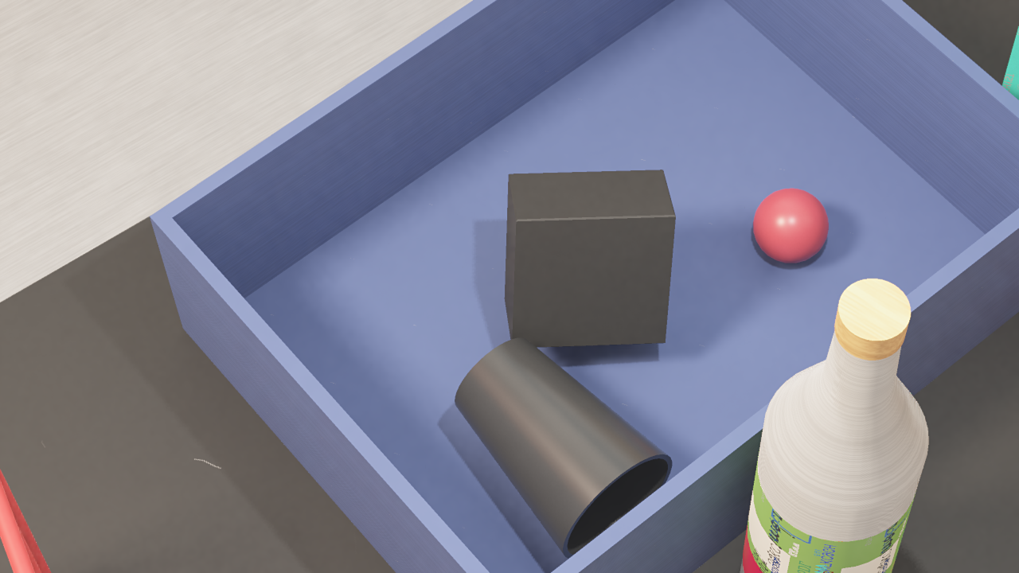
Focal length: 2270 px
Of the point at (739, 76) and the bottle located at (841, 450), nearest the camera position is the bottle located at (841, 450).
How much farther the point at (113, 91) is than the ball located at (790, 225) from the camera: 1.00 m.
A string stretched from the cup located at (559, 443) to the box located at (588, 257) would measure 0.10 m.
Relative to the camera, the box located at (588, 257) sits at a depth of 1.21 m.
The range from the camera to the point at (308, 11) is 2.32 m.
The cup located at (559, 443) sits 1.17 m from the camera.
